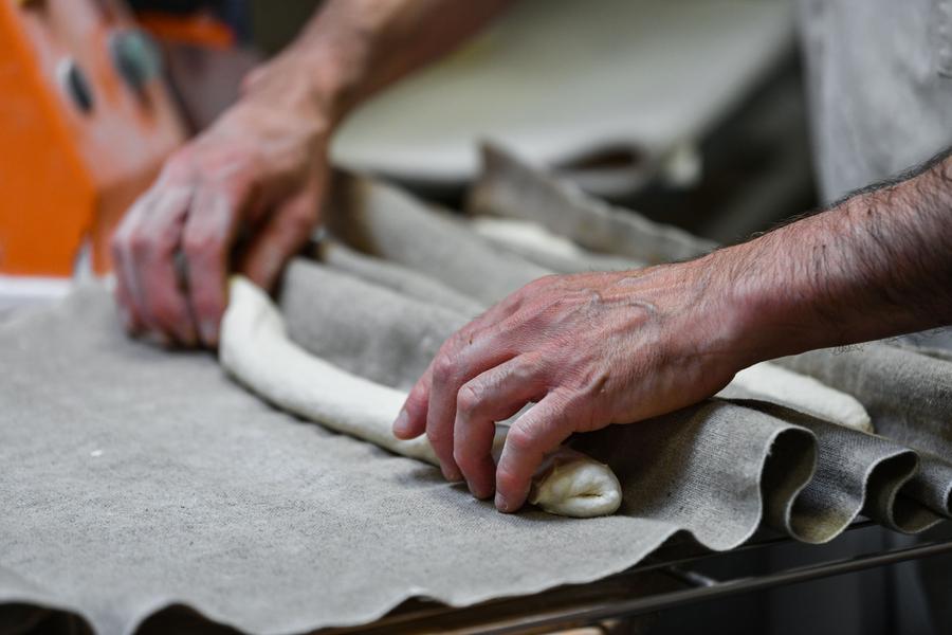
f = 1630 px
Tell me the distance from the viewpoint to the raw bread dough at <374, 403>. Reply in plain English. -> Roughly 84.3 cm.
